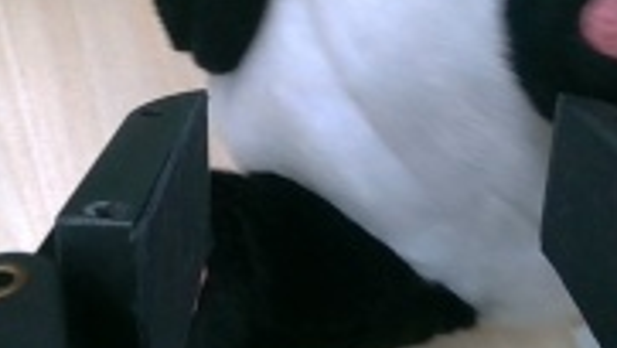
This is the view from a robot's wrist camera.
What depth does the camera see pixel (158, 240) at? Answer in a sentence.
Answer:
In camera coordinates, pixel (158, 240) has a depth of 3.0 in.
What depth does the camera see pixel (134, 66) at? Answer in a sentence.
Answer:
In camera coordinates, pixel (134, 66) has a depth of 9.5 in.
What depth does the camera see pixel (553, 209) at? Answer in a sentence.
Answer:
In camera coordinates, pixel (553, 209) has a depth of 4.0 in.
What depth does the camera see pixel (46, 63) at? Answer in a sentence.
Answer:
In camera coordinates, pixel (46, 63) has a depth of 9.5 in.
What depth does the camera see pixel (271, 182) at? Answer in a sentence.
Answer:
In camera coordinates, pixel (271, 182) has a depth of 6.3 in.
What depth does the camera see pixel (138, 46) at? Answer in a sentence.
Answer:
In camera coordinates, pixel (138, 46) has a depth of 9.6 in.
